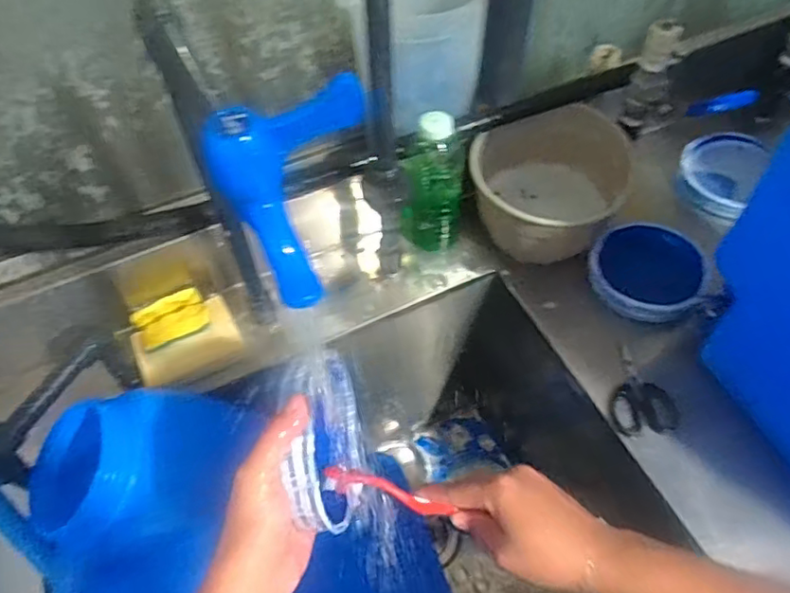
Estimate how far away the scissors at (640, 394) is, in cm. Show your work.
Edges: (619, 353), (678, 421)
Actual span across the view ≈ 8.9 cm
Span in the image = √((678 - 619)² + (421 - 353)²) = 90 px
Focal length ≈ 600 px
Depth = focal length · actual span / span in the image = 600 · 8.9 / 90 = 59.3 cm
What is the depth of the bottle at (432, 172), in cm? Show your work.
Edges: (431, 111), (431, 252)
Actual span across the view ≈ 15.3 cm
Span in the image = 252 - 111 = 141 px
Depth = focal length · actual span / span in the image = 600 · 15.3 / 141 = 65.1 cm
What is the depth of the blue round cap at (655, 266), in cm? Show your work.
Edges: (588, 272), (709, 272)
Actual span across the view ≈ 13.1 cm
Span in the image = 709 - 588 = 121 px
Depth = focal length · actual span / span in the image = 600 · 13.1 / 121 = 65.0 cm
